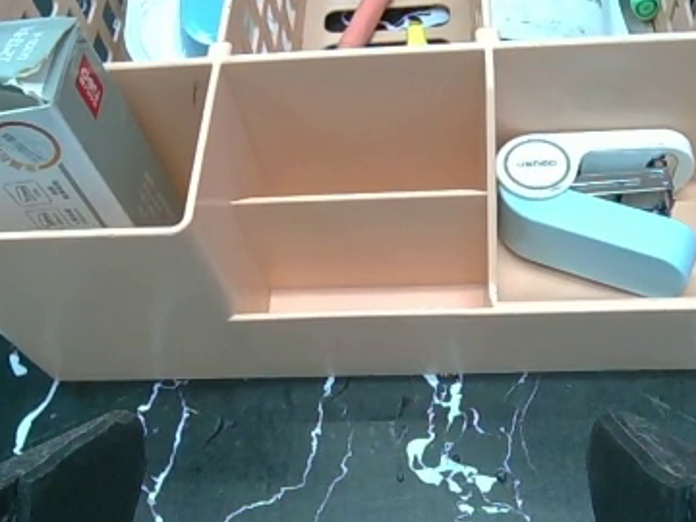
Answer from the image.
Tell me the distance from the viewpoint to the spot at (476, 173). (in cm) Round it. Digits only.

25

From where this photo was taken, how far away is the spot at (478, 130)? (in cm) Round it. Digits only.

24

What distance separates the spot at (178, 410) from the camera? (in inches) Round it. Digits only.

11

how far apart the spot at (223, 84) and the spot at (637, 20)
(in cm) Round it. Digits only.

20

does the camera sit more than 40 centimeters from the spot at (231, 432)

no

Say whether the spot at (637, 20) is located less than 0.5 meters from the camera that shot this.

yes

